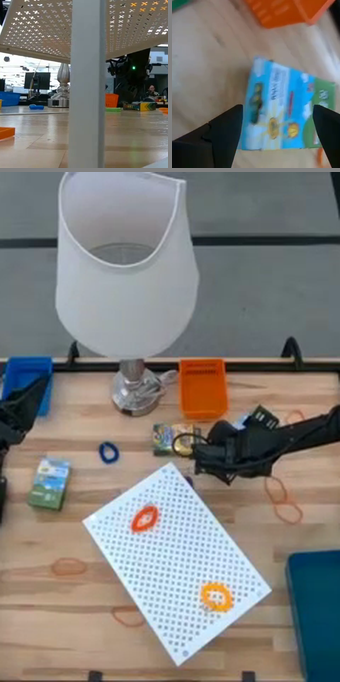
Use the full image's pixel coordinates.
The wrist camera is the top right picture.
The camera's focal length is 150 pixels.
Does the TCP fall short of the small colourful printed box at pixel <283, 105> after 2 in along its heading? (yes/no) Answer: No.
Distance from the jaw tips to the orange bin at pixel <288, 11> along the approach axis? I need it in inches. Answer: 1.4 in.
